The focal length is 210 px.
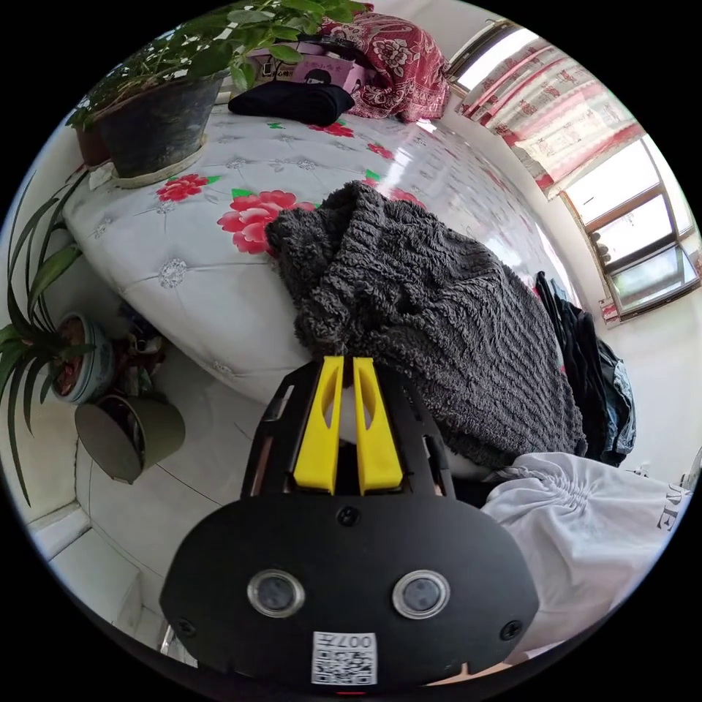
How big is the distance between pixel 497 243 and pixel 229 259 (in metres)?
0.616

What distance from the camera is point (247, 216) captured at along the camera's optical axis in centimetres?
17.4

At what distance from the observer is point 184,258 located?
140mm

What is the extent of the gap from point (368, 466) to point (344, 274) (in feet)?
0.403

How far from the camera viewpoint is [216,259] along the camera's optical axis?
5.96 inches

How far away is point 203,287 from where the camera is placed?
144 millimetres

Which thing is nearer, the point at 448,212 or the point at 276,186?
the point at 276,186

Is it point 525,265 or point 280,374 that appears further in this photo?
point 525,265

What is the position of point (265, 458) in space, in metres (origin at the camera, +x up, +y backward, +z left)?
(-0.037, -0.064, 0.032)

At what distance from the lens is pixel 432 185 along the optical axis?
36.3 cm

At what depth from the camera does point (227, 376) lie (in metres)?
0.161

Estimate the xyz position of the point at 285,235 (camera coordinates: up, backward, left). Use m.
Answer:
(0.100, -0.147, 0.058)

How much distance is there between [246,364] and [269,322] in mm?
40

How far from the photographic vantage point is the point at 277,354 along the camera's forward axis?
0.161 meters

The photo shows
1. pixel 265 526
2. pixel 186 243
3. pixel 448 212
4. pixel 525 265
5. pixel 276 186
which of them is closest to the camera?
pixel 265 526

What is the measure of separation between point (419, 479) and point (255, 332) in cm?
15.5

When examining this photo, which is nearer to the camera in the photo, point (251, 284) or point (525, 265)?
point (251, 284)

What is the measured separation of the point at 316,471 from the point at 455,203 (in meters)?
0.580

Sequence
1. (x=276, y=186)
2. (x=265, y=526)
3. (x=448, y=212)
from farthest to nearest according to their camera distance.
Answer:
(x=448, y=212) > (x=276, y=186) > (x=265, y=526)

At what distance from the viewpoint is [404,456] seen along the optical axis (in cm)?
6.7

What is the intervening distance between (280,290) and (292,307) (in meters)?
0.020

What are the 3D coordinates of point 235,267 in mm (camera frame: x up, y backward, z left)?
(80, -157, 109)

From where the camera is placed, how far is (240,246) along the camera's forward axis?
0.535 feet
